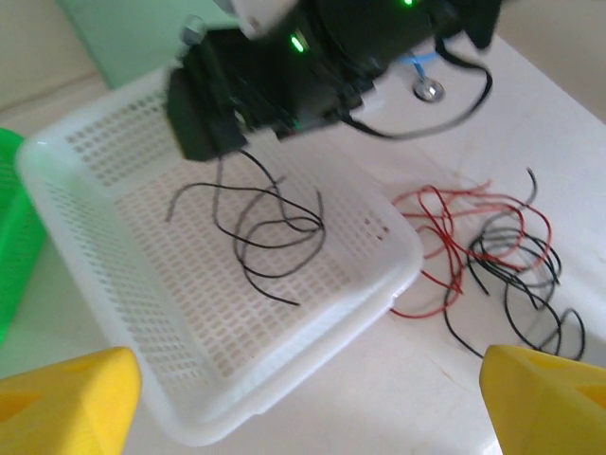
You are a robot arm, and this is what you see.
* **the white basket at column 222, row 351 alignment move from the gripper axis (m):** left: 0.09 and down: 0.21
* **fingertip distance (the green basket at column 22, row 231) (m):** 0.38
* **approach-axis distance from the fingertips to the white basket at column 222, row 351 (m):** 0.22
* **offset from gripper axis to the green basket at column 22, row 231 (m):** left: 0.27 and down: 0.09
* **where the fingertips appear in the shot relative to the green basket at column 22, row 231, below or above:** below
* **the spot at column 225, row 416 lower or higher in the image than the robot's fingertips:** lower
